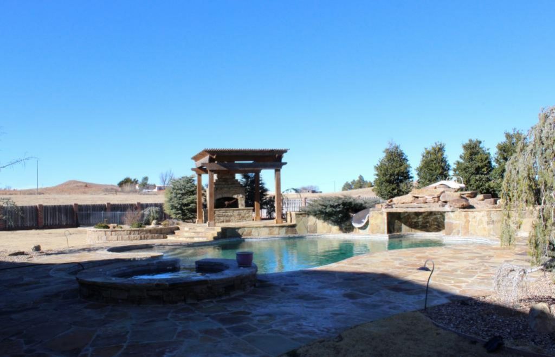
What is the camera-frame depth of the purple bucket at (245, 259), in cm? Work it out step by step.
Opposite edges: (235, 258), (253, 258)
True span across the line of sight ≈ 29.9 cm
Span in pixels = 253 - 235 = 18 px
Focal length ≈ 400 px
Depth = focal length × true span / span in pixels = 400 × 29.9 / 18 = 664.4 cm
